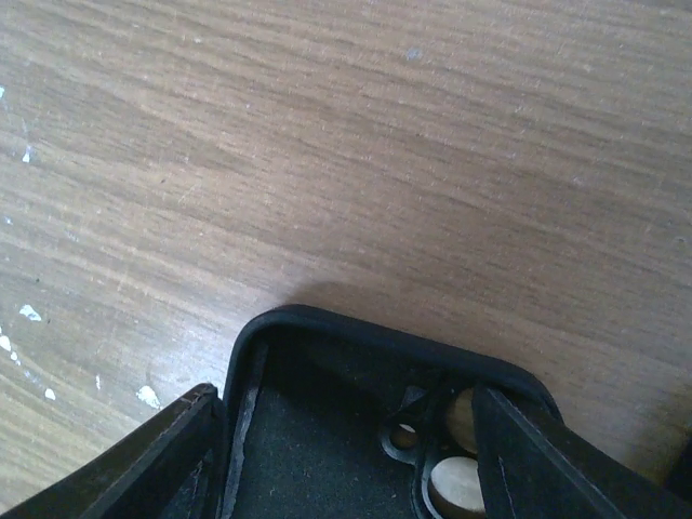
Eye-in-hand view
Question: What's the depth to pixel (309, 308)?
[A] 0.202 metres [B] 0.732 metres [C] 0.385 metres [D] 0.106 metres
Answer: D

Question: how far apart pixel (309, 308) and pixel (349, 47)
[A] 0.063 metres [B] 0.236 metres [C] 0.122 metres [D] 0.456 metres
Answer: A

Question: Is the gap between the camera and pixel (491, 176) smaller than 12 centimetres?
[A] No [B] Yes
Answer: B

